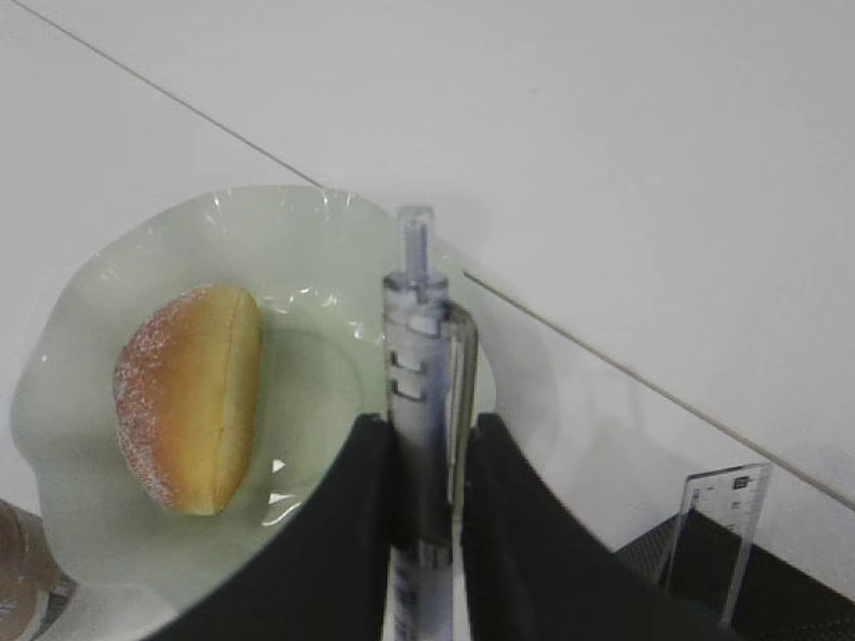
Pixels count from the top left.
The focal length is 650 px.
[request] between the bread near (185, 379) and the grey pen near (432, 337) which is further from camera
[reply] The bread
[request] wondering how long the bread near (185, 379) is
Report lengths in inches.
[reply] Approx. 4.2 in
